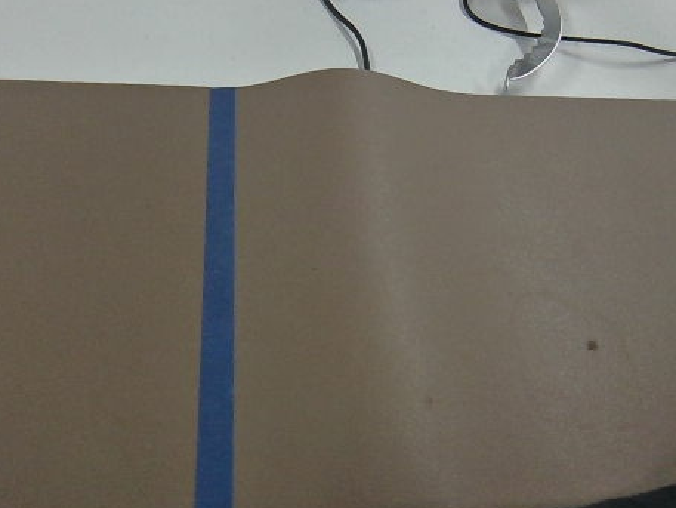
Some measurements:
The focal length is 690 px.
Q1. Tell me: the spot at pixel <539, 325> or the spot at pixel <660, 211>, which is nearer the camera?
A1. Looking at the spot at pixel <539, 325> and the spot at pixel <660, 211>, the camera sits closer to the spot at pixel <539, 325>.

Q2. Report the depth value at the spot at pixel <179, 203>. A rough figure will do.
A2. From the look of it, the spot at pixel <179, 203> is 238 millimeters from the camera.

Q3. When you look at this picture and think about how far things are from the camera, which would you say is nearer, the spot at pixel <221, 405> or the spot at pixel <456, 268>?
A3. Of the spot at pixel <221, 405> and the spot at pixel <456, 268>, the shallower in depth is the spot at pixel <221, 405>.

